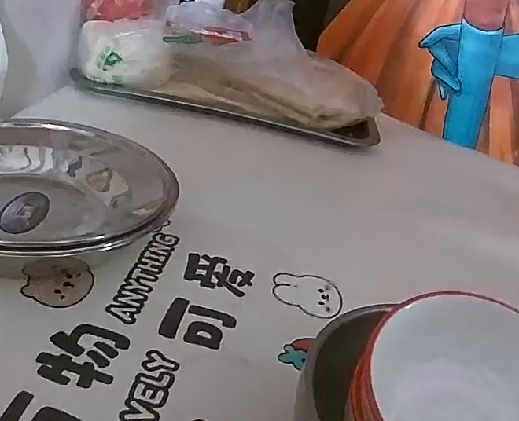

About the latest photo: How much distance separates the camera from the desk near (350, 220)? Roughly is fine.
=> 42 cm
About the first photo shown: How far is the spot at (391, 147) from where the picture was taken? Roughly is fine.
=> 60 cm
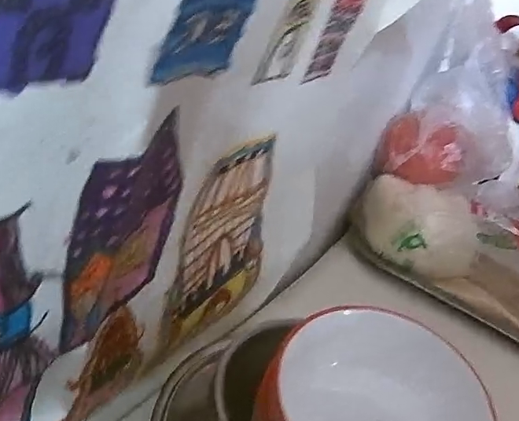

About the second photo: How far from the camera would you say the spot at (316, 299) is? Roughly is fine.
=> 38 cm
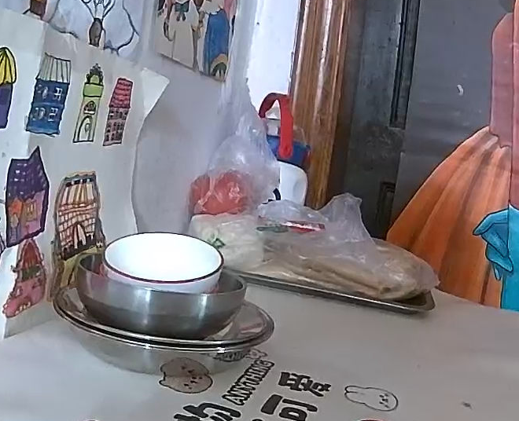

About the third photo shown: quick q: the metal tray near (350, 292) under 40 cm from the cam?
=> no
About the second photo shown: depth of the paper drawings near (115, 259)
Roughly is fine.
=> 17 cm
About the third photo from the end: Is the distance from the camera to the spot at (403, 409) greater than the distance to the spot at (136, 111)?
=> no
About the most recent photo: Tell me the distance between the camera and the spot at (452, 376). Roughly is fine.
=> 48 cm
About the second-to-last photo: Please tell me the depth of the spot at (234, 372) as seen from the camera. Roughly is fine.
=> 20 cm
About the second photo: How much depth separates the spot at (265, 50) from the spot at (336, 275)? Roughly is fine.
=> 22 cm
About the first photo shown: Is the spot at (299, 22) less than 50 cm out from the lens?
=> no
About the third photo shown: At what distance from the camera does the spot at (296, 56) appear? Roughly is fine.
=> 87 cm
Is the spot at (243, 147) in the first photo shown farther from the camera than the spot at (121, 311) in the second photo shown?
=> yes
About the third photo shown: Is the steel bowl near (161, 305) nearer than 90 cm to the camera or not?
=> yes
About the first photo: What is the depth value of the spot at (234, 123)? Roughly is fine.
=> 55 cm
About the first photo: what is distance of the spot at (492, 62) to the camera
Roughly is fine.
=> 92 cm
